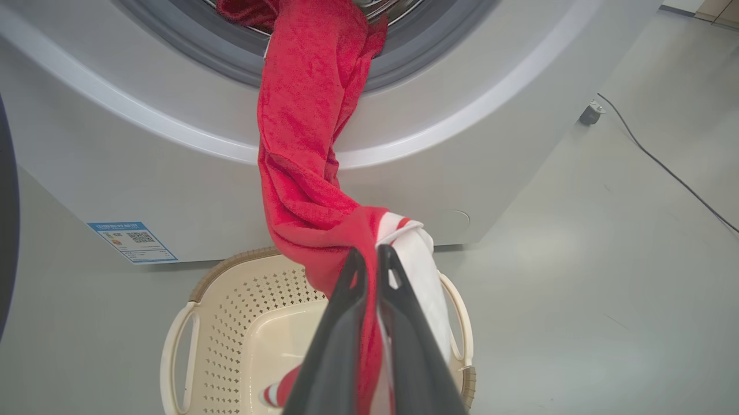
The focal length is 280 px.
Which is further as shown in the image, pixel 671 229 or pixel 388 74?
pixel 671 229

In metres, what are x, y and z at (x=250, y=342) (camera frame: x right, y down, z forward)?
(-0.157, 0.156, 0.364)

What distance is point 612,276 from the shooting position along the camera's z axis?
51.9cm

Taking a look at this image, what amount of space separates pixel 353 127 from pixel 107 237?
32.4cm

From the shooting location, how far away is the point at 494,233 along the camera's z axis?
541mm

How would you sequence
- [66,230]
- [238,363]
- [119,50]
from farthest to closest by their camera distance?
1. [66,230]
2. [238,363]
3. [119,50]

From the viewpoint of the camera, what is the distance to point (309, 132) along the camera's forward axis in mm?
201

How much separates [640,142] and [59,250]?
4.642ft

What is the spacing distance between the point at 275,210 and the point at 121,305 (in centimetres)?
37.1

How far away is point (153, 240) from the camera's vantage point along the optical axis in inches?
13.47

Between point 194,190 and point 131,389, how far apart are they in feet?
0.86

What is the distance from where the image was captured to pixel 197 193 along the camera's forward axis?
0.940 ft

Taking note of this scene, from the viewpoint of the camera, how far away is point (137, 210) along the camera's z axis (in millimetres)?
294

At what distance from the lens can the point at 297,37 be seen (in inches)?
7.80

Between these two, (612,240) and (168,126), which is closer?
(168,126)

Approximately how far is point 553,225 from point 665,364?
0.29 meters

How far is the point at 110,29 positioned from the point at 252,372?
361 millimetres

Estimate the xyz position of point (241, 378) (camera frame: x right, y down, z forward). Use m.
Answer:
(-0.154, 0.186, 0.329)

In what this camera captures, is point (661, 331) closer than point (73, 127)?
No

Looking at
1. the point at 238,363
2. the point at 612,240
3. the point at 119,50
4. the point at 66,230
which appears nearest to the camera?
the point at 119,50

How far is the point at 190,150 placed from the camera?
244 mm

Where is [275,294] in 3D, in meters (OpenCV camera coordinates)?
(-0.123, 0.093, 0.363)

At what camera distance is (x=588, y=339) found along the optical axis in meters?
0.44
